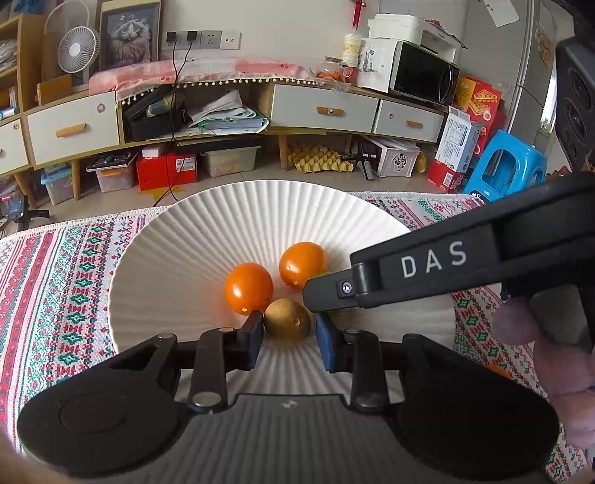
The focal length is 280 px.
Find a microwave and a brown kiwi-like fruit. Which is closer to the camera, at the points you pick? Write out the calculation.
Microwave: pixel (391, 66), depth ~ 89.6 cm
Brown kiwi-like fruit: pixel (286, 316), depth ~ 14.2 cm
Depths: 14.2 < 89.6
Answer: brown kiwi-like fruit
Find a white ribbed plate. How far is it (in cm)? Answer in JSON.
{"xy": [168, 281], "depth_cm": 16.2}
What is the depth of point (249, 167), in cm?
109.0
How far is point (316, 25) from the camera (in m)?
0.929
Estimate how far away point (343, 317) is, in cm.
17.2
